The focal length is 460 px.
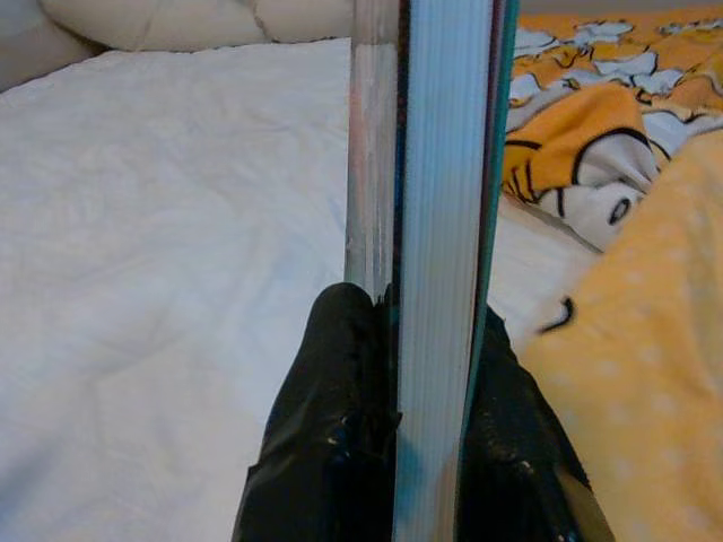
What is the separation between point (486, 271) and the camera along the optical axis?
0.205ft

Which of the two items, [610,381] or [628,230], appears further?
[628,230]

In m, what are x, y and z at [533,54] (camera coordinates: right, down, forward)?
(0.302, -0.371, 0.800)

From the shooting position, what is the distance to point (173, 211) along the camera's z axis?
47.9 cm

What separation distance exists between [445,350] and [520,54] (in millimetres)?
882

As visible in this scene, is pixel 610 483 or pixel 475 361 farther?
pixel 610 483

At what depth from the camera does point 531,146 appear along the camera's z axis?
40.9cm

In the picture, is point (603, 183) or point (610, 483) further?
point (603, 183)

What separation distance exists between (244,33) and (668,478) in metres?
1.154

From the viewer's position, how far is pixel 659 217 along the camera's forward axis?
0.307 meters

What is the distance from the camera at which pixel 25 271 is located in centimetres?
41.5

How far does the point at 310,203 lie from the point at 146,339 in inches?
8.14

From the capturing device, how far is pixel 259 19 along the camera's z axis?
1.073 meters

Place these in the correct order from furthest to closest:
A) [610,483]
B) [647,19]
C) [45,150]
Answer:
1. [647,19]
2. [45,150]
3. [610,483]

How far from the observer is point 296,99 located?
2.405 ft

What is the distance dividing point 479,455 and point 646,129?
1.387 feet

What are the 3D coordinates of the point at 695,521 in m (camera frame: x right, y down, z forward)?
(0.138, 0.105, 0.190)

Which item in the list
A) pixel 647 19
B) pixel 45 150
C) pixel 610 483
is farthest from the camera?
pixel 647 19

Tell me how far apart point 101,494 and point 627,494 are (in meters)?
0.260

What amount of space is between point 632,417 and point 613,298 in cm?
7.6

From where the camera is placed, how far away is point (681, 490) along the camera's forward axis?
0.198 metres

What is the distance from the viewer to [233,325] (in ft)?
1.101

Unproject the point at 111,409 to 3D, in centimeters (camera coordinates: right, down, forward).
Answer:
(-15.6, 8.9, 28.7)
